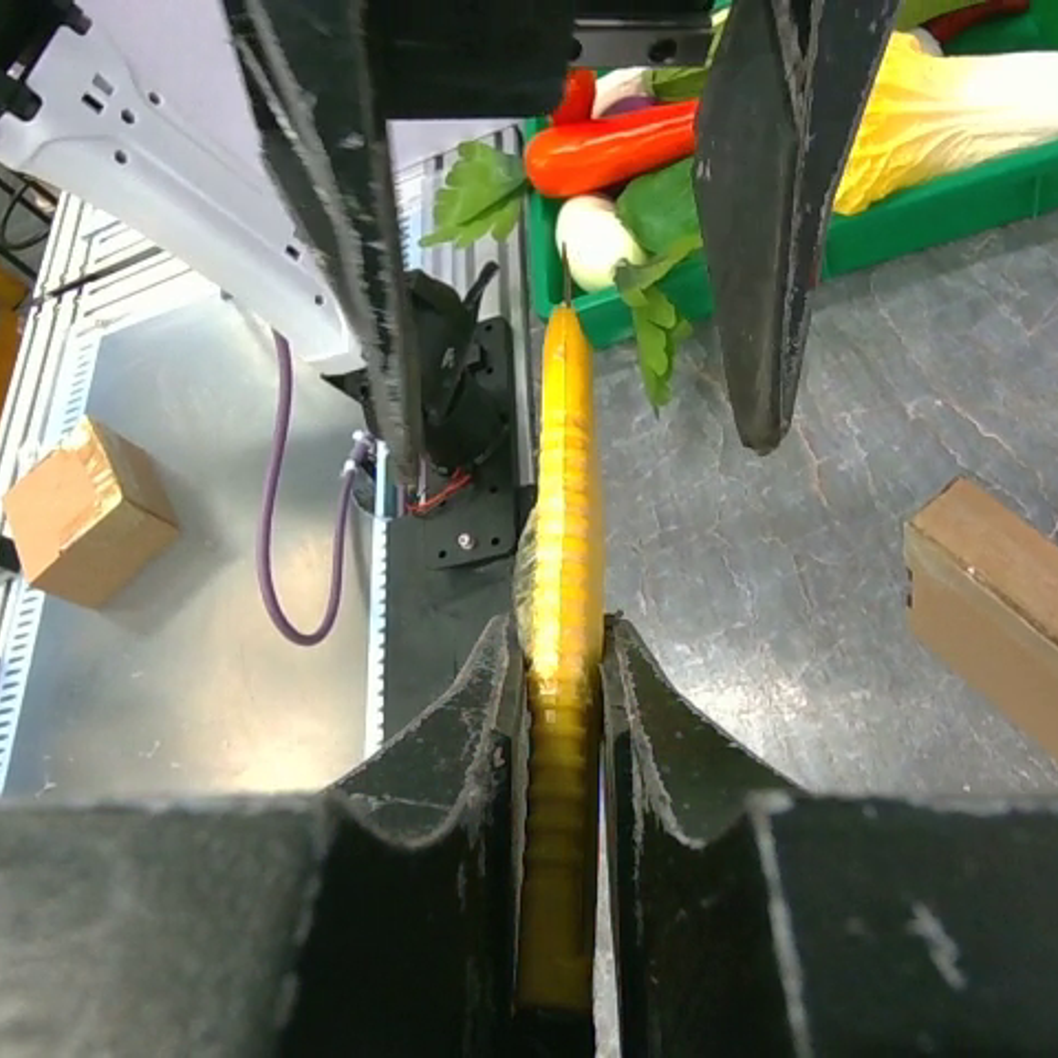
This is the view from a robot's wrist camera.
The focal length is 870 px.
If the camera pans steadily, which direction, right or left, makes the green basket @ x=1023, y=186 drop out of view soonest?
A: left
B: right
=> A: left
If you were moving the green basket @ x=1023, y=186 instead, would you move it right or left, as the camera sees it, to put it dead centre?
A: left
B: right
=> A: left
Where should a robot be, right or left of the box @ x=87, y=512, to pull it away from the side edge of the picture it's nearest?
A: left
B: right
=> B: right
